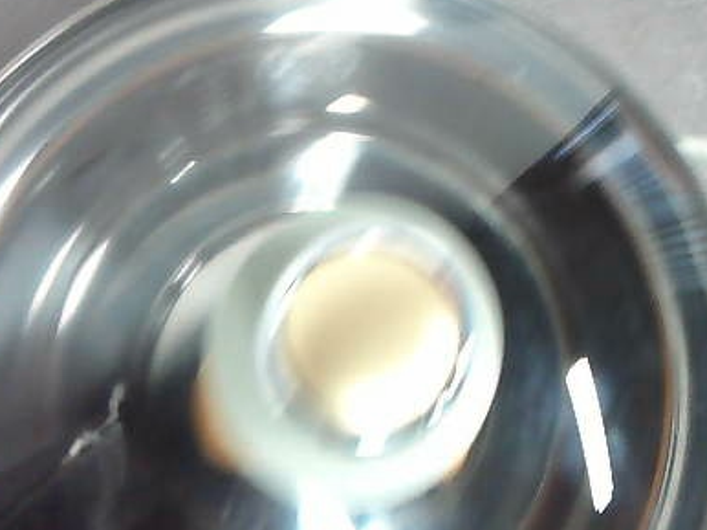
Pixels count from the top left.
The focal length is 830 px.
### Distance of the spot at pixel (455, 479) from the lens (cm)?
Estimated at 33.7 cm.

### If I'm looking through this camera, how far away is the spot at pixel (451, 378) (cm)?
The spot at pixel (451, 378) sits about 18.3 cm away.

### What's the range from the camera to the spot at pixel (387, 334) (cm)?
Somewhere near 18.2 cm.

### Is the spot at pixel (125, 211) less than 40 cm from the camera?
Yes.

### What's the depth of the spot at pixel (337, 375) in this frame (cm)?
Close to 18.0 cm.

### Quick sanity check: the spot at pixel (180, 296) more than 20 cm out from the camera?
Yes.

